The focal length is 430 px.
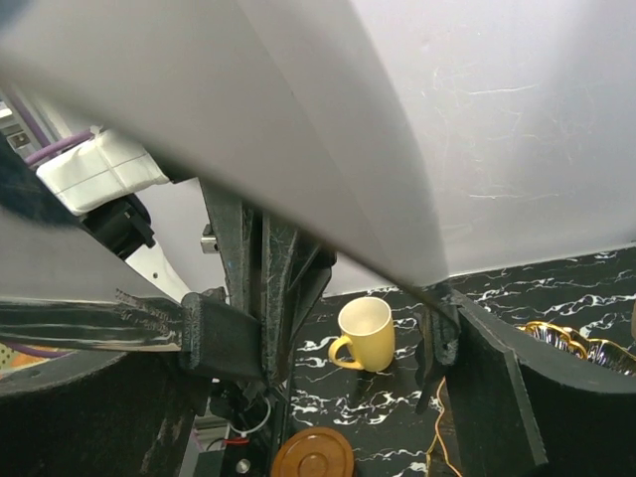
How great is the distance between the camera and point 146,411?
10.5 cm

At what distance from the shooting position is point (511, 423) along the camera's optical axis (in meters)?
0.085

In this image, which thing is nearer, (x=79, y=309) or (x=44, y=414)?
(x=44, y=414)

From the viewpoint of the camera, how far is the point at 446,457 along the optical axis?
54.1cm

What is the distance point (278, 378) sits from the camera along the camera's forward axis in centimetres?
17.9

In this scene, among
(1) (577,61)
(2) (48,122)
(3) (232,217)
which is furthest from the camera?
(2) (48,122)

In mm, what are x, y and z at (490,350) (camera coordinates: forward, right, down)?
(97, 40, 26)

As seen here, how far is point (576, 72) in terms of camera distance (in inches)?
24.96

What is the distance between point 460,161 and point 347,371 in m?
0.404

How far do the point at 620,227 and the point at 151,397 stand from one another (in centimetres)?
93.2

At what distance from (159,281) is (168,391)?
1.358 ft

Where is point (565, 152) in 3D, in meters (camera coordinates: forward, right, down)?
(0.711, 0.429, -0.149)

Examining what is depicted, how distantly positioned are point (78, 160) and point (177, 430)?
1.157 ft

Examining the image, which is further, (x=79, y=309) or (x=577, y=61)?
(x=577, y=61)

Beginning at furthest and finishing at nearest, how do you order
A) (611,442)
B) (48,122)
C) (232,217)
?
(48,122), (232,217), (611,442)

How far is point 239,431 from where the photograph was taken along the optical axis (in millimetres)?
644

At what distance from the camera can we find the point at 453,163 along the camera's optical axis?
2.406ft

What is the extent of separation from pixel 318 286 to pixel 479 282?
0.637 m

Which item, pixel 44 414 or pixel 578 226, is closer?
pixel 44 414

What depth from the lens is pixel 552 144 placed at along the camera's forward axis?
704mm

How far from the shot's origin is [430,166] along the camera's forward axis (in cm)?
73.9

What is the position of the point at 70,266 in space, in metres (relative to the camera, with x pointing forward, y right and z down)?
(0.101, -0.055, 0.006)

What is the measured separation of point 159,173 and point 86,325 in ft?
0.912
